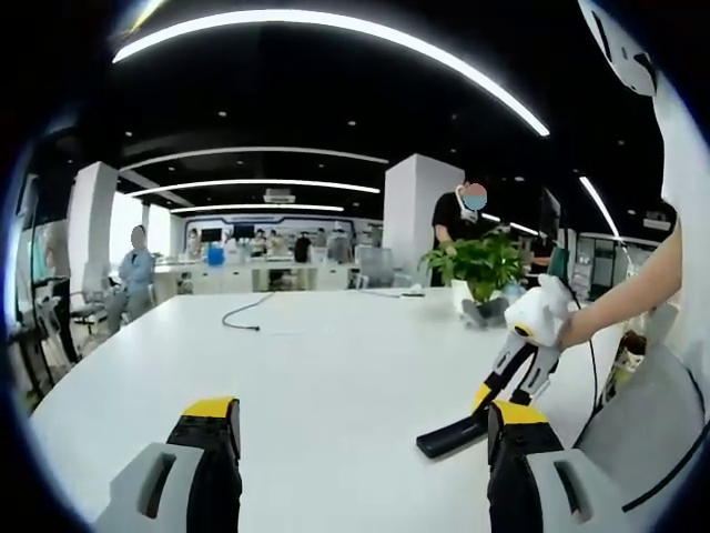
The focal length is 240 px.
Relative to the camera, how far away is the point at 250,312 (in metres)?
0.718

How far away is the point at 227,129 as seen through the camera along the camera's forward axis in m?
2.263

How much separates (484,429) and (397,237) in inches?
139.67

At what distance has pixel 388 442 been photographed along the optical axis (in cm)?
23.2

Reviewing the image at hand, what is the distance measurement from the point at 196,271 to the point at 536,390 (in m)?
2.991

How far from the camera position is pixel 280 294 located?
3.376 ft

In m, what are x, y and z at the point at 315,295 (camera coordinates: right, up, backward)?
(-0.235, -0.035, -1.044)

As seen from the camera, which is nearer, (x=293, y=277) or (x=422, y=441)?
(x=422, y=441)

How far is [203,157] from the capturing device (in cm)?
281.1

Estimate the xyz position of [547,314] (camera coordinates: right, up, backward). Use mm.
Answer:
(209, -31, -213)

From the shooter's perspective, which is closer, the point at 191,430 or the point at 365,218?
the point at 191,430

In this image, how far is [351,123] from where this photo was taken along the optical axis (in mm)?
2597

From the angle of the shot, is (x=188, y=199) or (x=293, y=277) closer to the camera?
(x=293, y=277)

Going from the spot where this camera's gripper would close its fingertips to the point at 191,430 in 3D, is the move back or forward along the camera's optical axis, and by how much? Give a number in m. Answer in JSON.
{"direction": "back", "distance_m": 0.063}

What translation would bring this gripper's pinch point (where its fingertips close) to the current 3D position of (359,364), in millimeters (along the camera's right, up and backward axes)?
(-12, -95, -306)

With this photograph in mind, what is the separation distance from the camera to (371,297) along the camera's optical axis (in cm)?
107.6

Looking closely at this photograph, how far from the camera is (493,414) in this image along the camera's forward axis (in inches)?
3.77

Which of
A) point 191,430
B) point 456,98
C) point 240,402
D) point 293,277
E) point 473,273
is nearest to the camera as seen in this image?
point 191,430

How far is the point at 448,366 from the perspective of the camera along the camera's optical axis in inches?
16.69

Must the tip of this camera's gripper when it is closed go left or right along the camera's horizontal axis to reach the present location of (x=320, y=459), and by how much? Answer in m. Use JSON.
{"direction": "left", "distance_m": 0.048}

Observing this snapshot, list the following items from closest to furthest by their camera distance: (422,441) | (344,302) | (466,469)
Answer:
(466,469)
(422,441)
(344,302)

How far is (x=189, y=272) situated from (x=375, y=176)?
3.976 metres

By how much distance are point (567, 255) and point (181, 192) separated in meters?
6.750

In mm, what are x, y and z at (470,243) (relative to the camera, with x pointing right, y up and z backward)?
(374, 161, -782)

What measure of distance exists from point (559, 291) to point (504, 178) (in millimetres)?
4617

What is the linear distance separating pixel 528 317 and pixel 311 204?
17.581ft

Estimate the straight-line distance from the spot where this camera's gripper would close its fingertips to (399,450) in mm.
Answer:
168
